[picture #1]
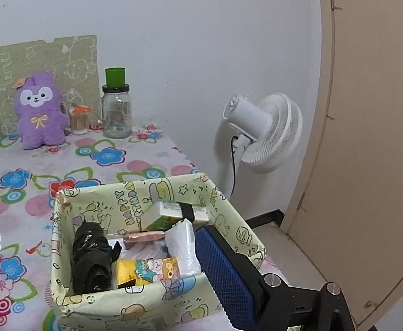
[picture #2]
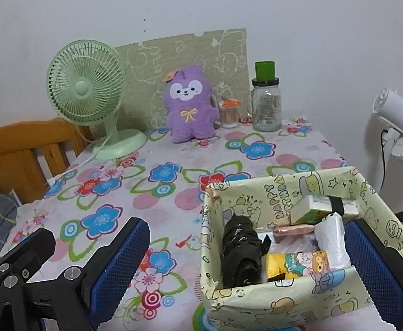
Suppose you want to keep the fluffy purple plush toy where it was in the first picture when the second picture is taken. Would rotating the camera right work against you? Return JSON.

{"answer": "no"}

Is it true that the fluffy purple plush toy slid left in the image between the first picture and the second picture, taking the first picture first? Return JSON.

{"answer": "no"}

